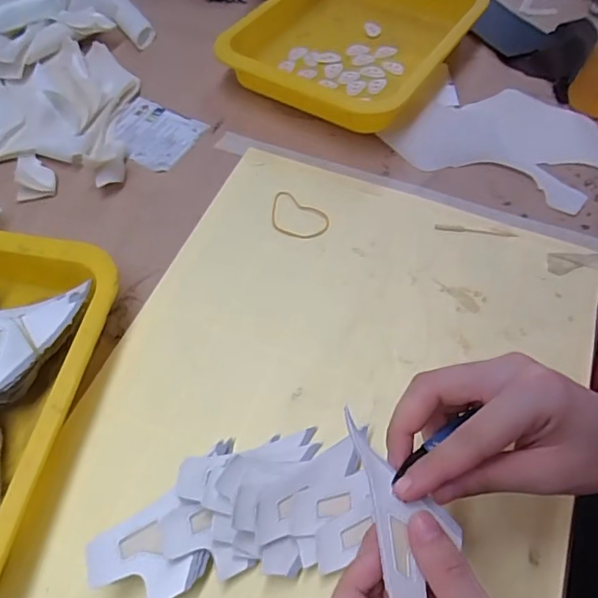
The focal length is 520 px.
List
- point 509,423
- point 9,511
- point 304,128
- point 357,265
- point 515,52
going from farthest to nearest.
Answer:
point 515,52, point 304,128, point 357,265, point 9,511, point 509,423

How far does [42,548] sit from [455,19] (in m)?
0.620

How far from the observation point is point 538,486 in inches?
9.70

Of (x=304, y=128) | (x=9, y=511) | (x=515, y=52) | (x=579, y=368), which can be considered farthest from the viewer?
(x=515, y=52)

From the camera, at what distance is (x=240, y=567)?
289 mm

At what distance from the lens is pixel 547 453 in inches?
9.69

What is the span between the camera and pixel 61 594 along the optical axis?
0.958 feet

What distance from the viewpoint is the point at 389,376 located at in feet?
1.194

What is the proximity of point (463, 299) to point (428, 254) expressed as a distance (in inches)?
1.81

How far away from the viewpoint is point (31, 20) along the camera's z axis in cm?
54.5

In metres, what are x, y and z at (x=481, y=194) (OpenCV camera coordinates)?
(0.157, -0.090, 0.449)

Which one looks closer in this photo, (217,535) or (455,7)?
(217,535)

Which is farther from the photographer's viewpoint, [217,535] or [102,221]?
[102,221]

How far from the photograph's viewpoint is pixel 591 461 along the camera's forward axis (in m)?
0.245

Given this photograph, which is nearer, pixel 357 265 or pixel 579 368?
pixel 579 368

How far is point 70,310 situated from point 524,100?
1.505ft

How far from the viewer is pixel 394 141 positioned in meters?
0.476

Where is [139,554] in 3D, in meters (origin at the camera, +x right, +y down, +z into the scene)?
(-0.086, 0.138, 0.280)

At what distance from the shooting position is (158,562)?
280mm

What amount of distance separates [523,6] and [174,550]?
654mm

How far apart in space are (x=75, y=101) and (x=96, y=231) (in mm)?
140

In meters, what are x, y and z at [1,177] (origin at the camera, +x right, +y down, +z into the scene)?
(-0.260, -0.106, 0.446)

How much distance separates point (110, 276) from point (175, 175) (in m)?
0.141
